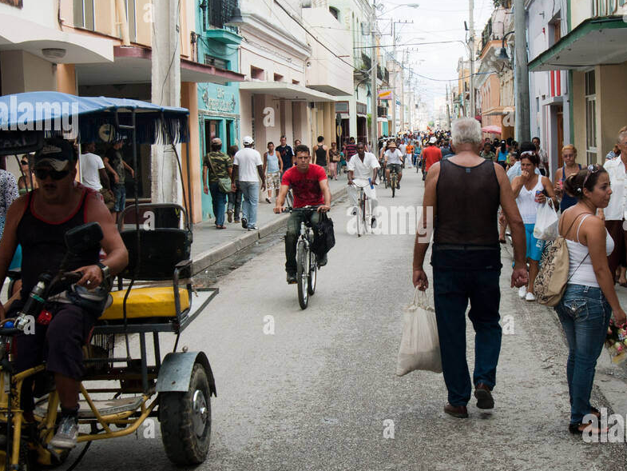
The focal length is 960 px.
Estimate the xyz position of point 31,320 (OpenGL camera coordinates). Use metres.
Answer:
(-1.30, -0.39, -4.55)

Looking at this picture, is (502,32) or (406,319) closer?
(406,319)

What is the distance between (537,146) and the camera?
36.6ft

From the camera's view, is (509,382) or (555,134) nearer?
(509,382)

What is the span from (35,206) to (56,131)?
1327 mm

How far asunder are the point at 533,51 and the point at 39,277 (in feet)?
94.1

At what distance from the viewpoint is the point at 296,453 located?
5629 millimetres

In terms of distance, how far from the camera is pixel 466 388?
20.4 feet

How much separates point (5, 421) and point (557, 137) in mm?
25373

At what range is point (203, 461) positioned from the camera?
18.0ft

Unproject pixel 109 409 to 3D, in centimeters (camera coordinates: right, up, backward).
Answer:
(-107, -92, -515)

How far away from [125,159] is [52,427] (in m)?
12.9

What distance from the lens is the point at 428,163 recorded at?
79.6 ft

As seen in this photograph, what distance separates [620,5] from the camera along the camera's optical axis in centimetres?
1576

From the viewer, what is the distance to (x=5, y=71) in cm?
1316

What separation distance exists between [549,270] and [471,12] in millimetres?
60411

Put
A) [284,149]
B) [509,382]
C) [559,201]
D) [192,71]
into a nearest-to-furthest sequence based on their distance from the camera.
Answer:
[509,382] < [559,201] < [192,71] < [284,149]

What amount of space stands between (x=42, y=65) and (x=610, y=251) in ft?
32.8

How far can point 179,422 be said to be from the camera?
17.0 ft

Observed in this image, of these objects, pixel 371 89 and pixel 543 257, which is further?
pixel 371 89

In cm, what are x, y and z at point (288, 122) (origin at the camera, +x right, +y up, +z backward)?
(-96, 446, -3838)

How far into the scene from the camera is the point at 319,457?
5536 millimetres

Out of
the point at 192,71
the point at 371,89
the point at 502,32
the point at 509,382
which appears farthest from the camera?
the point at 371,89
